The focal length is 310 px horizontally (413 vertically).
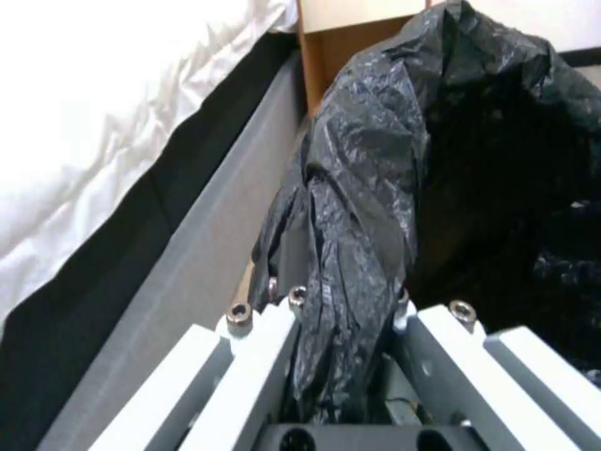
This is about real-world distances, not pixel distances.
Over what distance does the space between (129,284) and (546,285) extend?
478 mm

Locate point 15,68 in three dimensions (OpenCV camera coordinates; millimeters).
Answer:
(-240, -99, 257)

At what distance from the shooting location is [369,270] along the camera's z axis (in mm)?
97

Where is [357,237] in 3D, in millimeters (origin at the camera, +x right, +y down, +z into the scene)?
(19, 3, 101)

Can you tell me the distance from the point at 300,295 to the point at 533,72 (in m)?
0.141

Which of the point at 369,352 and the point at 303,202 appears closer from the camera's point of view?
the point at 369,352

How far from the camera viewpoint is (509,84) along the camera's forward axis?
14.8cm

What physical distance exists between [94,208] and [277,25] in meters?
0.766

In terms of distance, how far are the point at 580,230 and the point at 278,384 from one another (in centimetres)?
19.4

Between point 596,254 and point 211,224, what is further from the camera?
point 211,224

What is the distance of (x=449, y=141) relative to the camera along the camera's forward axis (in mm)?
164

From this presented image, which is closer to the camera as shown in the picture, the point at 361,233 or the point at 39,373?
the point at 361,233

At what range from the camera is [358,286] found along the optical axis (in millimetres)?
95

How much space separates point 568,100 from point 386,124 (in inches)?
4.13

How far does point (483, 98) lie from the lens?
151mm

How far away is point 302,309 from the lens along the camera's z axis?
96 millimetres

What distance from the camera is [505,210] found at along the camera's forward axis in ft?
0.619

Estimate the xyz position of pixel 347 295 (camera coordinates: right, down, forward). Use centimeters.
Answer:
(1.5, 1.6, 9.5)

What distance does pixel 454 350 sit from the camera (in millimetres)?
75

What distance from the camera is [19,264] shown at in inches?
10.75

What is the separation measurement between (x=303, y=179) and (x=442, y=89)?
7.5 centimetres

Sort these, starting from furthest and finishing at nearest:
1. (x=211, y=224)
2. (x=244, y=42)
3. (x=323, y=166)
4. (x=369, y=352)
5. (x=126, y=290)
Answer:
(x=244, y=42), (x=211, y=224), (x=126, y=290), (x=323, y=166), (x=369, y=352)

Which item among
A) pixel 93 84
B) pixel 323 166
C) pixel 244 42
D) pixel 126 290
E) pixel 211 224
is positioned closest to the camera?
pixel 323 166
